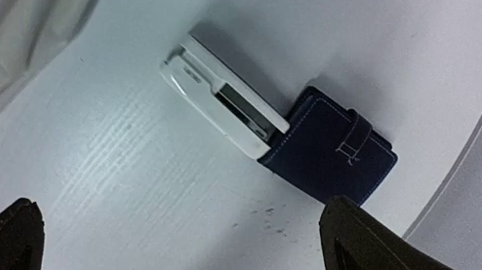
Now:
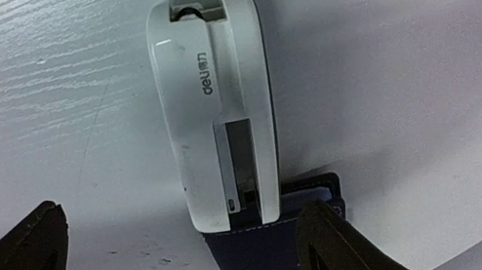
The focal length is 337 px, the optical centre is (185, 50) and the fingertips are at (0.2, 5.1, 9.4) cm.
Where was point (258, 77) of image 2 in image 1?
[214, 61]
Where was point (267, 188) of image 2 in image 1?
[273, 117]
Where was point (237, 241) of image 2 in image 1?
[286, 155]
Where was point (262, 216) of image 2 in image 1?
[281, 130]
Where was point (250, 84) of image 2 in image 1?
[213, 66]
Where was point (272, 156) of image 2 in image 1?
[256, 96]
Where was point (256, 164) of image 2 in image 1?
[254, 106]
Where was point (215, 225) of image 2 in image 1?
[258, 148]
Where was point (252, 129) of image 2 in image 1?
[232, 86]
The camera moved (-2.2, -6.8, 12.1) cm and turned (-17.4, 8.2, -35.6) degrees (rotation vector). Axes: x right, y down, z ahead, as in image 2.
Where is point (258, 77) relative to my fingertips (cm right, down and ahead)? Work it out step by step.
In image 1: (214, 61)
Lens distortion: small
With the camera's turn undone = (214, 61) rotated by (17.4, -8.2, 35.6) degrees = (188, -36)
Disparity in y = -36 − 77 = -113 px
Pixels from centre = -36 − 50 = -86 px
Depth = (focal length × move down − pixels from centre × move ahead) / disparity = (337 × (-6.8) − (-86) × 12.1) / (-113) = (-2291.6 − (-1040.6)) / (-113) = -1251 / (-113) = 11.1 cm
Right of the camera = (x − centre x) × depth / focal length = (258 − 185) × 11.1 / 337 = 2.4 cm
Down from the camera = (y − centre y) × depth / focal length = (77 − 50) × 11.1 / 337 = 0.9 cm
From the fingertips = (right, down, depth) − fingertips = (2.4, 0.9, 11.1) − (0.2, 5.1, 9.4) = (2.2, -4.2, 1.7) cm
Would closing now pinch that exact spot? no
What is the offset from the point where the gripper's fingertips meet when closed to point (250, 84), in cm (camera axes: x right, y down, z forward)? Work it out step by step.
In image 1: (213, 66)
Lens distortion: small
With the camera's turn undone = (213, 66) rotated by (17.4, -8.2, 35.6) degrees = (184, -33)
Disparity in y = -33 − 84 = -117 px
Pixels from centre = -33 − 50 = -83 px
Depth = (focal length × move down − pixels from centre × move ahead) / disparity = (337 × (-6.8) − (-83) × 12.1) / (-117) = (-2291.6 − (-1004.3)) / (-117) = -1287.3 / (-117) = 11.0 cm
Right of the camera = (x − centre x) × depth / focal length = (250 − 185) × 11.0 / 337 = 2.1 cm
Down from the camera = (y − centre y) × depth / focal length = (84 − 50) × 11.0 / 337 = 1.1 cm
From the fingertips = (right, down, depth) − fingertips = (2.1, 1.1, 11.0) − (0.2, 5.1, 9.4) = (1.9, -4.0, 1.6) cm
Would closing now pinch that exact spot? no
